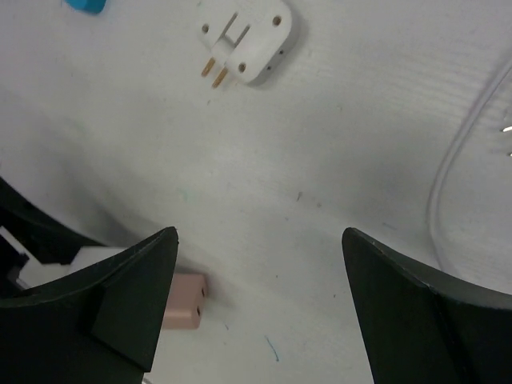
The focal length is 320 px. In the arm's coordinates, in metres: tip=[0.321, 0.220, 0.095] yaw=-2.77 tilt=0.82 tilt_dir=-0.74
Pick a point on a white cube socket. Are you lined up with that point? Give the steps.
White cube socket: pixel (250, 43)
Going straight down, the gripper lands at: (311, 205)
Gap right in the image ~ -0.036 m
Gap up in the image ~ 0.108 m
Image right, in the arm's axes = (cos(yaw), sin(yaw)) = (cos(-2.77), sin(-2.77)) = (-0.932, -0.363)
Image up, in the arm's axes = (-sin(yaw), cos(yaw)) = (0.363, -0.932)
Move = gap right * image right + gap up * image up = -0.036 * (-0.932, -0.363) + 0.108 * (0.363, -0.932) = (0.073, -0.088) m
Target = tip + move = (0.321, 0.220) + (0.073, -0.088) = (0.394, 0.132) m
Length of the move = sqrt(0.073**2 + (-0.088)**2) = 0.114 m
Lined up (within 0.02 m)? 0.114 >= 0.02, so no
